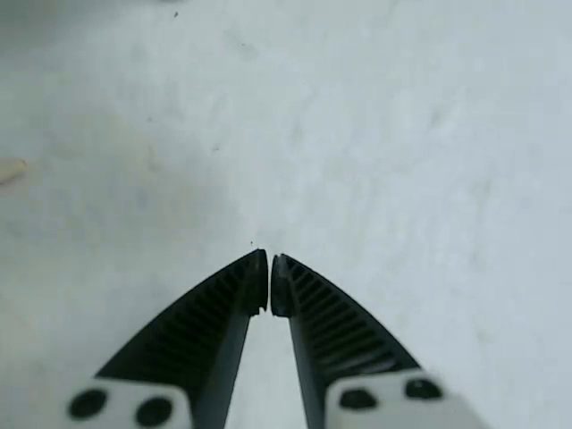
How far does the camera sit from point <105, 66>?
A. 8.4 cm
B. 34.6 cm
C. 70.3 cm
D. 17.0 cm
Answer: D.
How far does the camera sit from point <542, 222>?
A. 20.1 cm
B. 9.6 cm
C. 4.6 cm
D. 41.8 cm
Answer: A.
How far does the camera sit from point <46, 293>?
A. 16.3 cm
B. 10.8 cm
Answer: A.
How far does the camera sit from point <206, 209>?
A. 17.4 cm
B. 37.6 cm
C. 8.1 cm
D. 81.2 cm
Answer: A.
